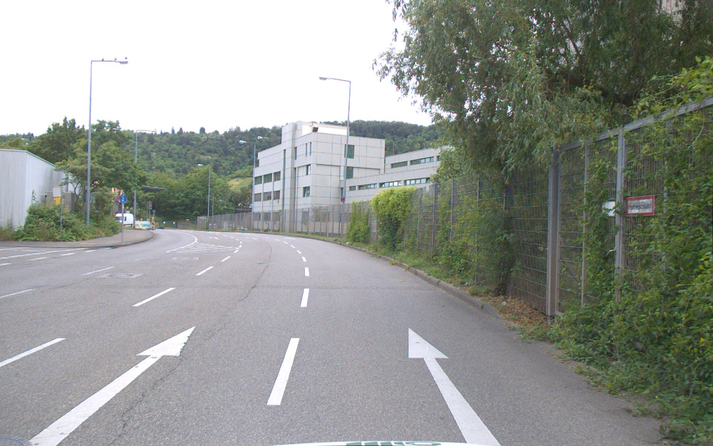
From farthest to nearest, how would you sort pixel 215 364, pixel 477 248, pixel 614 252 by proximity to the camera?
1. pixel 477 248
2. pixel 614 252
3. pixel 215 364

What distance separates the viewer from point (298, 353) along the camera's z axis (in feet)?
22.9

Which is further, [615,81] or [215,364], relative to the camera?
[615,81]

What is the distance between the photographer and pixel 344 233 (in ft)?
139

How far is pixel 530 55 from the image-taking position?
8.31 m

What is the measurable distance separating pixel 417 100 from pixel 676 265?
6408 mm

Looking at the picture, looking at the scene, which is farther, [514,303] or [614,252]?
[514,303]

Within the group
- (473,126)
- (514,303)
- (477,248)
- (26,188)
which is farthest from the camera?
(26,188)

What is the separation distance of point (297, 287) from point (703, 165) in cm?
998

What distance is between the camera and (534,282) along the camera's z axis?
10.3 meters

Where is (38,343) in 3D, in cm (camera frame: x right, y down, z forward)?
(-400, 146, 741)

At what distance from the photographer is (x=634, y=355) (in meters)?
6.32

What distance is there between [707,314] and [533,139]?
4.48 metres

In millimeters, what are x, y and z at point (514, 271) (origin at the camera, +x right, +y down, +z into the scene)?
(2751, 905, 10853)

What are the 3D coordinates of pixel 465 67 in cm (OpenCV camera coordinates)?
(175, -246, 1017)

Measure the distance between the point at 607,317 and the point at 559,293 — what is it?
1.64 meters

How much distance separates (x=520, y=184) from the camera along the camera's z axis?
11.4 m

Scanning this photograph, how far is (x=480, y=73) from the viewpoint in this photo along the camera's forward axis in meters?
9.72

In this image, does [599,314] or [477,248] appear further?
[477,248]

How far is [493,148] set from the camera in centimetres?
1163

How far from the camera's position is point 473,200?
1239 centimetres

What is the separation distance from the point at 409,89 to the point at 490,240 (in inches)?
127

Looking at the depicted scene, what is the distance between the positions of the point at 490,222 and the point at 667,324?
238 inches
